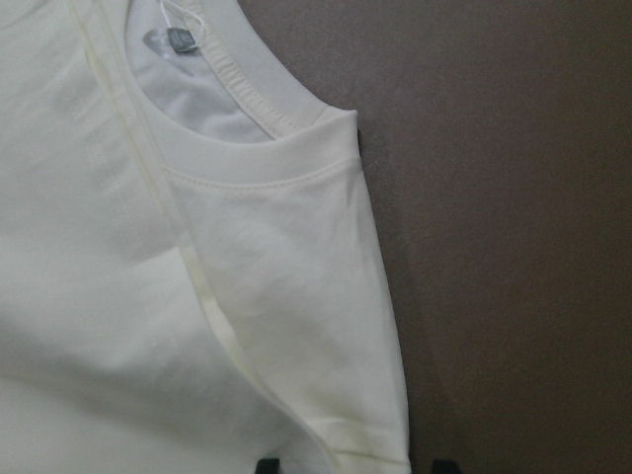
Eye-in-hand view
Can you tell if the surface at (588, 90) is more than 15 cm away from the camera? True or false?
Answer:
True.
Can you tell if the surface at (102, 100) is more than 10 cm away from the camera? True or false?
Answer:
True.
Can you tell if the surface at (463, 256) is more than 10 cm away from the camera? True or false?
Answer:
True.
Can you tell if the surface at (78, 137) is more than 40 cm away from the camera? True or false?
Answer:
False.
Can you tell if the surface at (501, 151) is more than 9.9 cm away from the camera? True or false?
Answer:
True.
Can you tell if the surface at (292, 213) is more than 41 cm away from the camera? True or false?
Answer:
False.
